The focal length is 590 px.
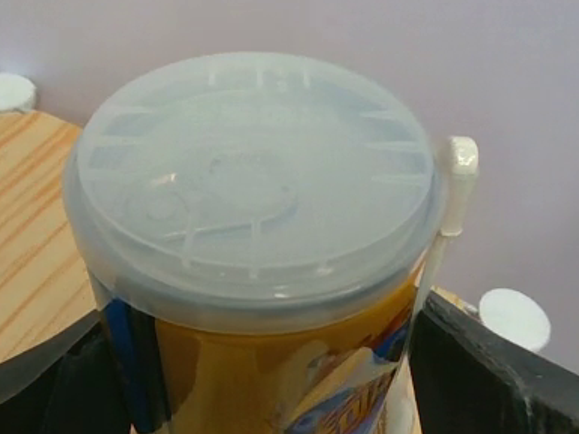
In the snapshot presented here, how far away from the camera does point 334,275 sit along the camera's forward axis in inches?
3.26

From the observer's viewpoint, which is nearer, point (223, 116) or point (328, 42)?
point (223, 116)

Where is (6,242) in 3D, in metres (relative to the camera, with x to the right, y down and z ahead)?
(-0.130, 0.012, 0.266)

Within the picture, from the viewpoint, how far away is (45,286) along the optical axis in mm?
255

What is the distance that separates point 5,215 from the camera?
277mm

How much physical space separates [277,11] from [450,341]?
0.770ft

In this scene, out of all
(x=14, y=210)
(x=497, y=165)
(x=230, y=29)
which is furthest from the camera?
(x=497, y=165)

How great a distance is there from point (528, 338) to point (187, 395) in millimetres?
223

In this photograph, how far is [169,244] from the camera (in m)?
0.084

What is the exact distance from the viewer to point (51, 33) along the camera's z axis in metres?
0.322

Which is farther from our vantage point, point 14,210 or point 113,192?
point 14,210

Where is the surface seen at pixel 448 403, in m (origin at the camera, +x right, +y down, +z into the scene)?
(0.030, 0.035, 0.110)

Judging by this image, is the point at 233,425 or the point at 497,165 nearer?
the point at 233,425

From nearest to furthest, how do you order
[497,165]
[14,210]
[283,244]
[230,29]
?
[283,244] → [14,210] → [230,29] → [497,165]

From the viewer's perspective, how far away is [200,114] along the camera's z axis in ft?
0.341

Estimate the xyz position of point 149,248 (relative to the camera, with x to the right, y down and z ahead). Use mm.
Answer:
(-20, 4, 83)

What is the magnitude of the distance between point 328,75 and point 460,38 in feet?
0.710

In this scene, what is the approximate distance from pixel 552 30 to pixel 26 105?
0.936 feet

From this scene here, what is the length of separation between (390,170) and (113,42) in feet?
0.878

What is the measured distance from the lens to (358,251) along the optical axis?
85 millimetres

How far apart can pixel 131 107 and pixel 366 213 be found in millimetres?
46

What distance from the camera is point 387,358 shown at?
0.353ft

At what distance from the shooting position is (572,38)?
0.983ft
